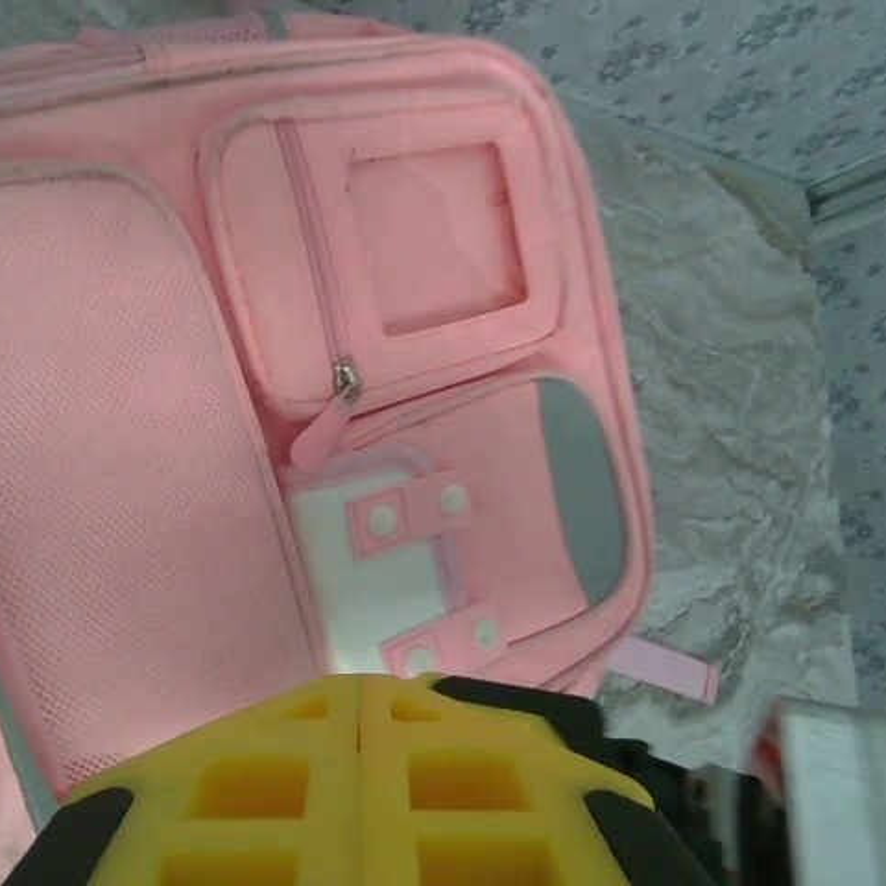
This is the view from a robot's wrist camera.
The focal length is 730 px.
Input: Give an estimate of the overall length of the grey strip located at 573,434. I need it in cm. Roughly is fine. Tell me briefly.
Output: About 11 cm, I think.
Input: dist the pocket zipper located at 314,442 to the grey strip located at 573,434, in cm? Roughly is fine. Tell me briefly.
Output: roughly 14 cm
